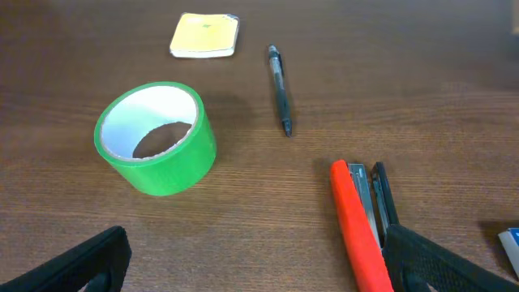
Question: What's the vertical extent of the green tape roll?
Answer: ~52 millimeters.

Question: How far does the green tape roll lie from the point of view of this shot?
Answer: ~239 millimeters.

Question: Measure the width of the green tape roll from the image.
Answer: ~79 millimeters.

